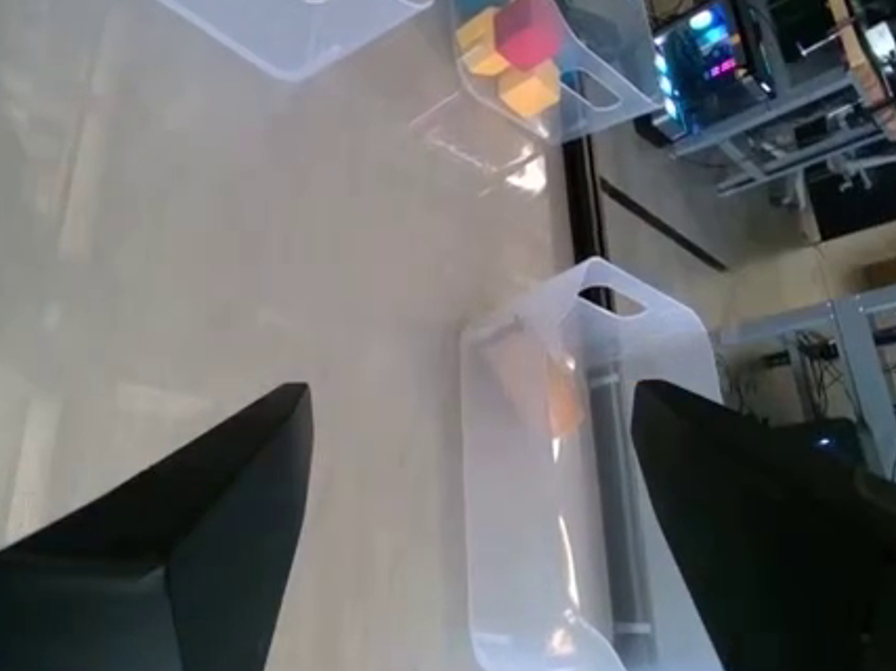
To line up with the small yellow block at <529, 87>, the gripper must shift right.
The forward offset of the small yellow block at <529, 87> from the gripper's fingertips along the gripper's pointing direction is 37.2 centimetres.
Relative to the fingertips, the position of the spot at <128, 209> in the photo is higher.
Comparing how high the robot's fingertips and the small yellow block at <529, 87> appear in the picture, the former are lower.
